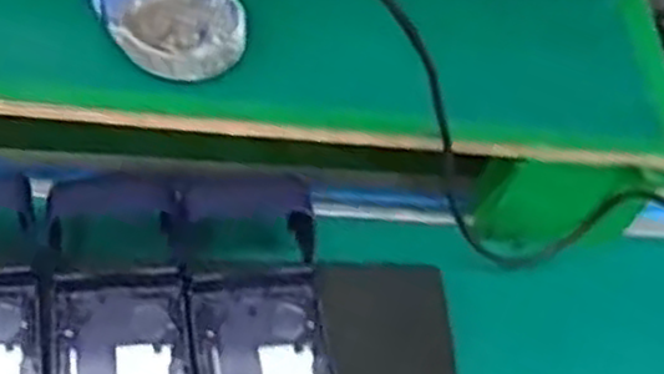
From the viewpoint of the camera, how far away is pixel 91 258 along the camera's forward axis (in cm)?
57.8

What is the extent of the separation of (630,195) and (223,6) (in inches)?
10.86

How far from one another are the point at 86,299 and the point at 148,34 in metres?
0.17

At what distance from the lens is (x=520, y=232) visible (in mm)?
621

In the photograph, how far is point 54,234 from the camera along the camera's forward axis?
0.55 meters

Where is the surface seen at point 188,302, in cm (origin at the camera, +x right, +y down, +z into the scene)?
(-8.7, 7.0, 54.8)

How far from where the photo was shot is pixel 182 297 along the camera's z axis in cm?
54.9

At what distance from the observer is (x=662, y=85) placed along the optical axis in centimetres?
59.5

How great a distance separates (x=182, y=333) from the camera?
0.54 m

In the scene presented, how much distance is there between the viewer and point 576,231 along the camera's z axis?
619 millimetres

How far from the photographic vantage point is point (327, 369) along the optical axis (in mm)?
540

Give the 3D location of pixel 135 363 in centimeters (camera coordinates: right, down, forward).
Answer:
(-11.5, 10.3, 52.1)

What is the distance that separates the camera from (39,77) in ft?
1.77

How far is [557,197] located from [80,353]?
31.0 cm

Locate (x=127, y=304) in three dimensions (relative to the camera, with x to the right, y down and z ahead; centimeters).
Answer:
(-12.3, 7.1, 53.9)
